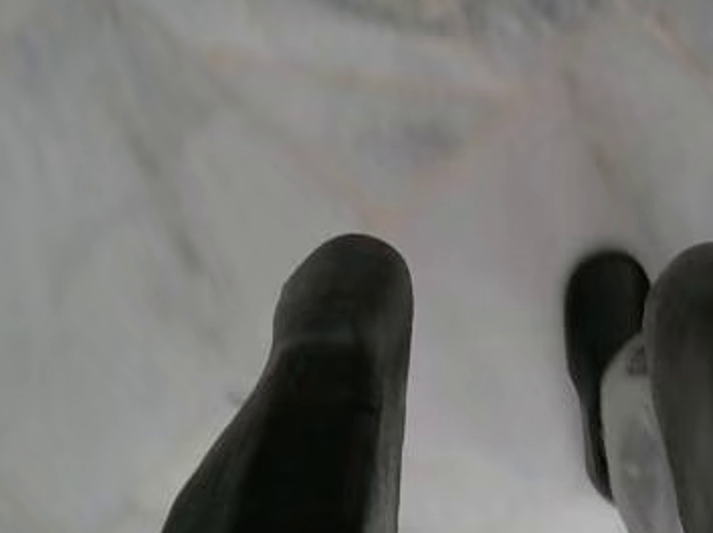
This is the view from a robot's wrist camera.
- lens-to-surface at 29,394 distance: 28.1 in
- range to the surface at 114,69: 26.1 in
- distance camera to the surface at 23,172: 27.2 in
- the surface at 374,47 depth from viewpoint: 24.3 in
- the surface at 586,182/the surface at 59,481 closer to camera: the surface at 586,182
